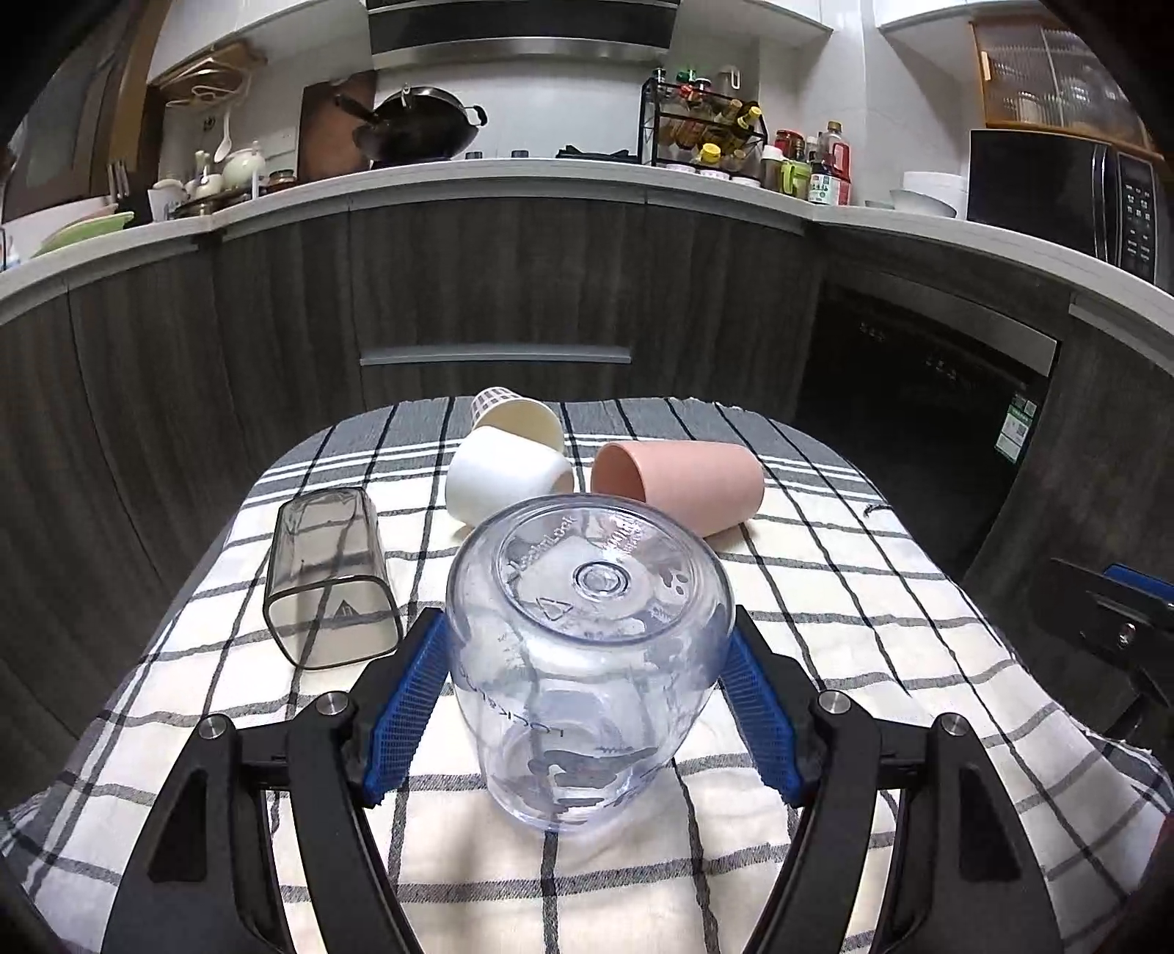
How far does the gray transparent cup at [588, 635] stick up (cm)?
12.1

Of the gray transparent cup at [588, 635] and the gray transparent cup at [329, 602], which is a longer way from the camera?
gray transparent cup at [329, 602]

